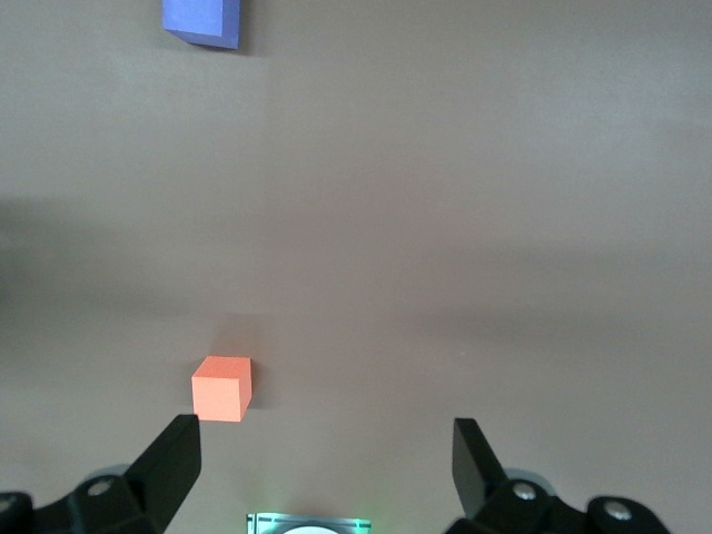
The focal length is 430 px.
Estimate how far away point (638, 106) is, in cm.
50.6
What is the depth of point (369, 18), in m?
0.479
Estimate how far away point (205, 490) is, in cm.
66.5
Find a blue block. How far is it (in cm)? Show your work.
Position in the image: (208, 22)
Endpoints: (164, 24), (238, 24)
Size in pixels = 238 - 164 = 74 px
True size ~ 7.7 cm
Depth = focal length * true size / size in pixels = 430 * 7.7 / 74 = 44.7 cm
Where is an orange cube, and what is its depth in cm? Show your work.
Position in the image: (220, 381)
Endpoints: (221, 356), (221, 421)
Size in pixels = 421 - 356 = 65 px
True size ~ 8.5 cm
Depth = focal length * true size / size in pixels = 430 * 8.5 / 65 = 56.2 cm
